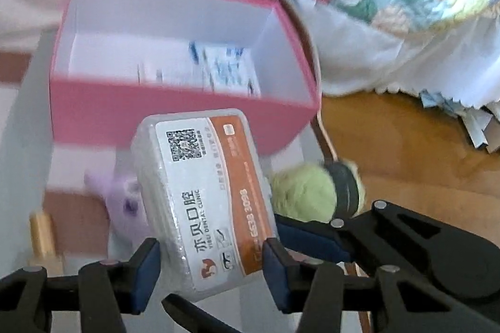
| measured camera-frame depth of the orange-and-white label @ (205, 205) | 15 cm |
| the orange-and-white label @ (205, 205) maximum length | 7 cm |
